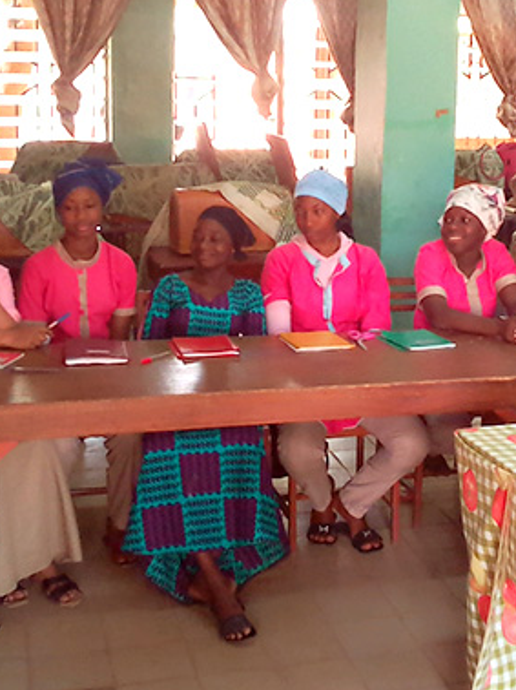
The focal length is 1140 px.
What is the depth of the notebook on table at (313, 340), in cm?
355.3
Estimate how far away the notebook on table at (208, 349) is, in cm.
339.8
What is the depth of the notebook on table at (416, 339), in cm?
356.6
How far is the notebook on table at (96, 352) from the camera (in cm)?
331.1
